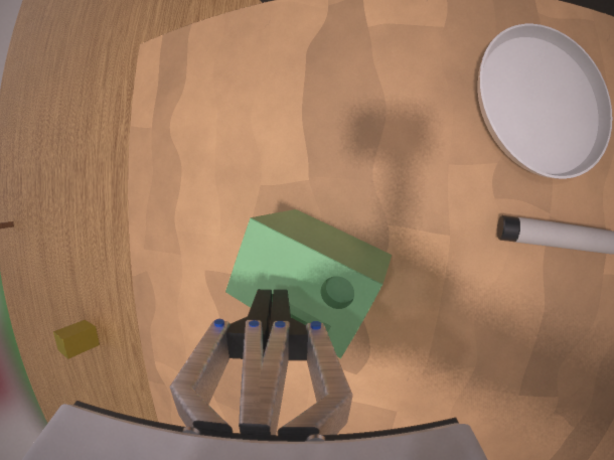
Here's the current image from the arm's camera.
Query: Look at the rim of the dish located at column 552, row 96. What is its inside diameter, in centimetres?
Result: 11.6 cm
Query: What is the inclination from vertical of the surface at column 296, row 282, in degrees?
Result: 90 deg
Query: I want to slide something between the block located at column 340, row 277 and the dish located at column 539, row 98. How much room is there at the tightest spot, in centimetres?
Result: 11.7 cm
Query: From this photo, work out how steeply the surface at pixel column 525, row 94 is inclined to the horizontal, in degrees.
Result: 0 deg
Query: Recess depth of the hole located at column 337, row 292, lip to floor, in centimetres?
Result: 1.1 cm
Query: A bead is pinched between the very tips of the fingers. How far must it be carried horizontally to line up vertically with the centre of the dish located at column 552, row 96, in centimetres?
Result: 22.6 cm
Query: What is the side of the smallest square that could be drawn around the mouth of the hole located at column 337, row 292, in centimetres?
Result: 2.0 cm
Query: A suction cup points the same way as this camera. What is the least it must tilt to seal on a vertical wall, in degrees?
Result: 69 deg
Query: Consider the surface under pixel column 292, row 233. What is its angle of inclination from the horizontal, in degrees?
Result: 89 deg
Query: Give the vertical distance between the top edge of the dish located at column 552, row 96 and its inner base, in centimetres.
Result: 1.7 cm
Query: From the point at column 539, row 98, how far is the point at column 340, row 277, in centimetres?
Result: 20.5 cm
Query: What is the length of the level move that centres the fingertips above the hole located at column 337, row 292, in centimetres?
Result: 3.1 cm
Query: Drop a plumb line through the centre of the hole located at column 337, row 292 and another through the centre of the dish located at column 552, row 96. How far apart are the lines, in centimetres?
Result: 20.1 cm
